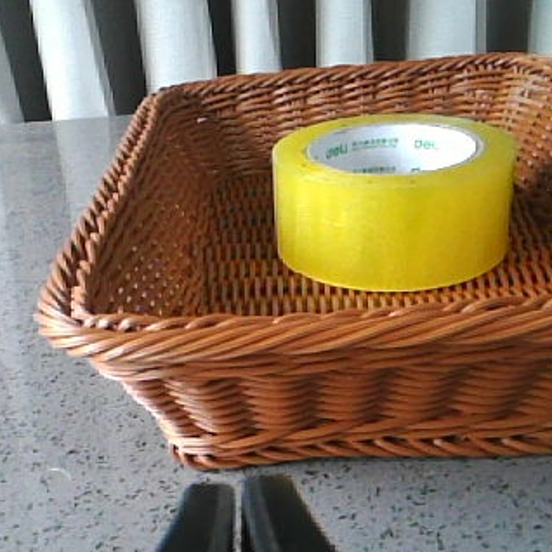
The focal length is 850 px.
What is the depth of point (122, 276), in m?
0.323
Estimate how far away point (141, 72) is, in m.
0.768
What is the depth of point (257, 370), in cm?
24.9
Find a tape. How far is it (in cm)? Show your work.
Position in the image: (394, 200)
Opposite edges: (275, 203), (511, 203)
Span in pixels = 511 - 275 = 236 px
Actual span ≈ 10.7 cm
Depth = focal length · actual span / span in pixels = 850 · 10.7 / 236 = 38.5 cm
